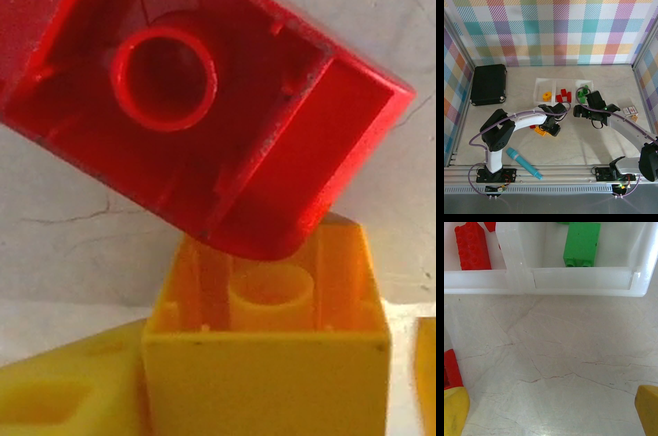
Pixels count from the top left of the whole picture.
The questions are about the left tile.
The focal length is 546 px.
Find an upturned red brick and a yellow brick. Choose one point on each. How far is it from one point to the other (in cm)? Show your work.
Upturned red brick: at (165, 72), depth ~ 7.6 cm
Yellow brick: at (270, 391), depth ~ 6.6 cm
Offset in the image plane ~ 4.3 cm
Depth offset = 7.6 - 6.6 = 1.0 cm
Total distance = sqrt(offset in the image plane**2 + depth offset**2) = sqrt(4.3**2 + 1.0**2) = 4.4 cm
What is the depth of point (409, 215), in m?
0.097
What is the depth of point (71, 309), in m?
0.104
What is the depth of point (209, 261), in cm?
8.6
